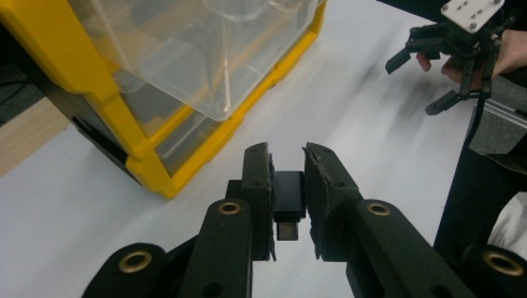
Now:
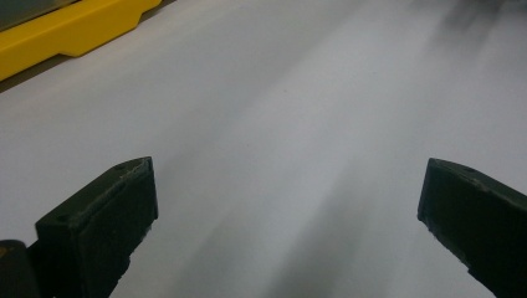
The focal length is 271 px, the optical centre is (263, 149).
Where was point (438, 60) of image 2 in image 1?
[392, 141]
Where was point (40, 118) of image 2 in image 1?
[207, 197]
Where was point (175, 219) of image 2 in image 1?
[276, 240]
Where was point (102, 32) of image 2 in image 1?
[221, 146]
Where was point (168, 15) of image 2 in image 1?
[245, 124]
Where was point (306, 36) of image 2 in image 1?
[320, 132]
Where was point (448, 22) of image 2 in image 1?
[401, 111]
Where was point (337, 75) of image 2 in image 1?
[338, 158]
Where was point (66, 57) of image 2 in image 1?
[205, 161]
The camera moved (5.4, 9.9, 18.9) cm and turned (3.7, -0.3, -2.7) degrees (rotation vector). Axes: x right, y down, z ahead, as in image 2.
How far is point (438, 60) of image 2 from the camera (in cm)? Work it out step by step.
In image 1: (392, 141)
Lens distortion: small
Without the rotation = (392, 141) rotated by (-3.7, 0.3, 2.7) degrees = (394, 165)
Shift in y = 165 - 60 = 105 px
Pixels from centre = 165 - 149 = 16 px
Depth = (focal length · move down - pixels from centre · move ahead) / shift = (271 · 9.9 - 16 · 18.9) / 105 = (2682.9 - 302.4) / 105 = 2380.5 / 105 = 22.7 cm
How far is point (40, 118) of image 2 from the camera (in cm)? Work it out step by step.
In image 1: (207, 197)
Lens distortion: small
Without the rotation = (207, 197) rotated by (-3.7, 0.3, 2.7) degrees = (205, 213)
Shift in x = 205 - 40 = 165 px
Pixels from centre = 205 - 263 = -58 px
Depth = (focal length · move right - pixels from centre · move ahead) / shift = (271 · 5.4 - (-58) · 18.9) / 165 = (1463.4 - (-1096.2)) / 165 = 2559.6 / 165 = 15.5 cm
